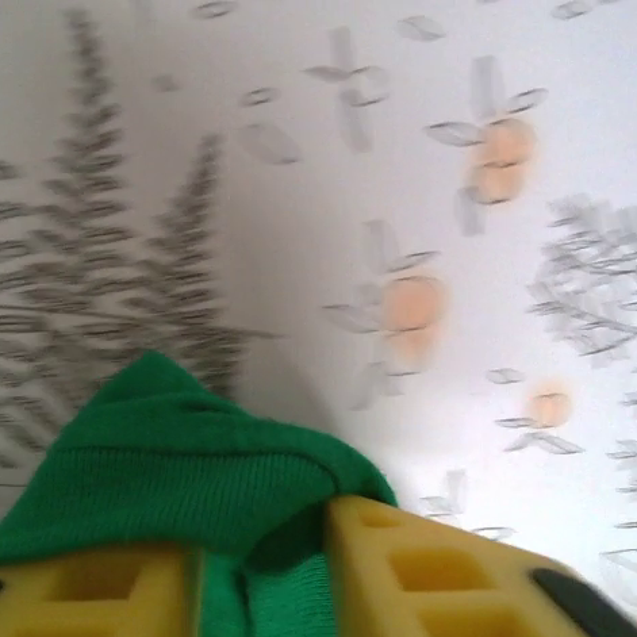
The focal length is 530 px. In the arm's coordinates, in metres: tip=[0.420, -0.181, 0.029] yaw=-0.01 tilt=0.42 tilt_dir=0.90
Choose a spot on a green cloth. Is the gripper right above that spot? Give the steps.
Green cloth: at (160, 460)
Where the gripper would land: (266, 518)
Gap right in the image ~ -0.019 m
Gap up in the image ~ 0.017 m
Image right, in the arm's axes = (cos(yaw), sin(yaw)) = (cos(-0.01), sin(-0.01)) = (1.000, -0.010)
Image up, in the arm's axes = (-sin(yaw), cos(yaw)) = (0.010, 1.000)
Move = gap right * image right + gap up * image up = -0.019 * (1.000, -0.010) + 0.017 * (0.010, 1.000) = (-0.019, 0.017) m
Target = tip + move = (0.420, -0.181) + (-0.019, 0.017) = (0.401, -0.164) m
Distance to move = sqrt((-0.019)**2 + 0.017**2) = 0.025 m
Lined up (within 0.02 m)? 0.025 >= 0.02, so no
